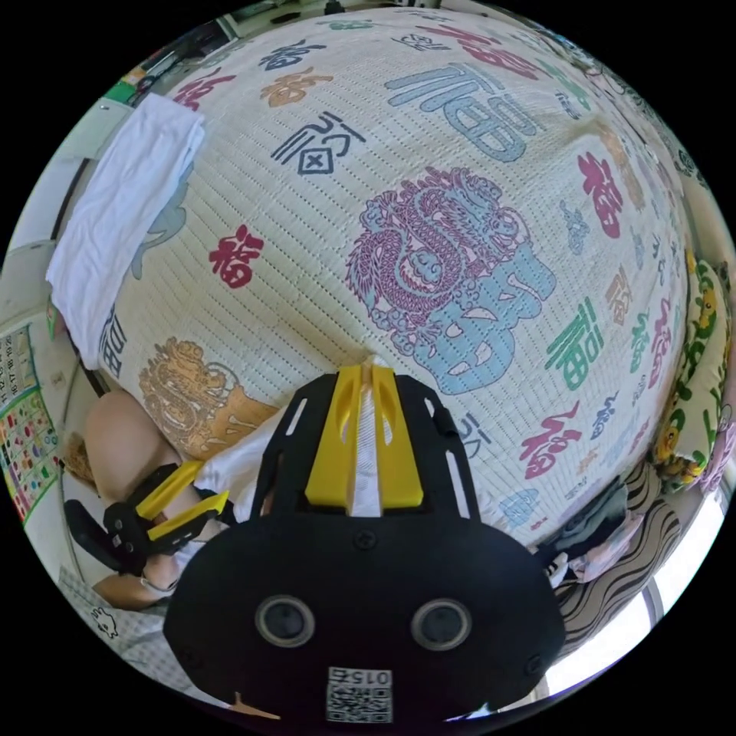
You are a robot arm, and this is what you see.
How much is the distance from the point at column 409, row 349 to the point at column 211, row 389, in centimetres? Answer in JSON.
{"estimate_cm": 19.4}
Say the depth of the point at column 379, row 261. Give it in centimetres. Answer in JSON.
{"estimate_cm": 14.3}
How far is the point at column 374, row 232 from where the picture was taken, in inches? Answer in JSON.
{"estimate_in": 5.3}
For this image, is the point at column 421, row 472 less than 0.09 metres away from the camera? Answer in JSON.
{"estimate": true}
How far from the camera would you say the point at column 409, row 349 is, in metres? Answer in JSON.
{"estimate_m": 0.163}
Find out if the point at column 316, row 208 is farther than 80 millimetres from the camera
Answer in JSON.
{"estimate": true}
